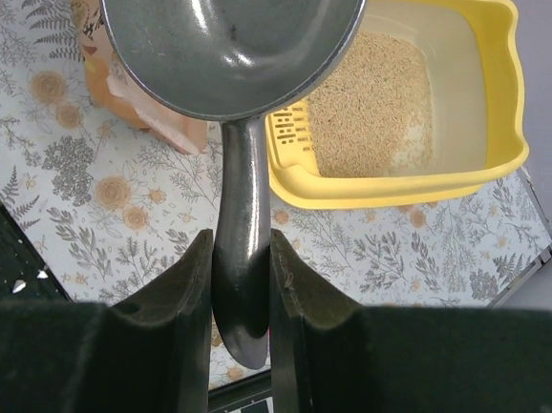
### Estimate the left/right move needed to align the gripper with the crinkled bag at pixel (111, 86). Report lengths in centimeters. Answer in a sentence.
In the left-right direction, the crinkled bag at pixel (111, 86) is displaced from the claw by 10.3 centimeters to the left.

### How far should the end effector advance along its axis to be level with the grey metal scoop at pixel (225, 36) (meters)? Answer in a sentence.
The remaining forward travel before the fingers are even with the grey metal scoop at pixel (225, 36) is 0.033 meters.

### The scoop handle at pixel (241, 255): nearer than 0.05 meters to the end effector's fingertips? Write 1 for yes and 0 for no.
1

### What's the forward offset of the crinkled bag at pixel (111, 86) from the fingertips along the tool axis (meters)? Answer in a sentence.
Along the gripper's pointing direction, the crinkled bag at pixel (111, 86) lies ahead of the fingertips by 0.163 meters.

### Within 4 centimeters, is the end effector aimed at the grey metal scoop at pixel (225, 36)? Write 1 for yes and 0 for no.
0

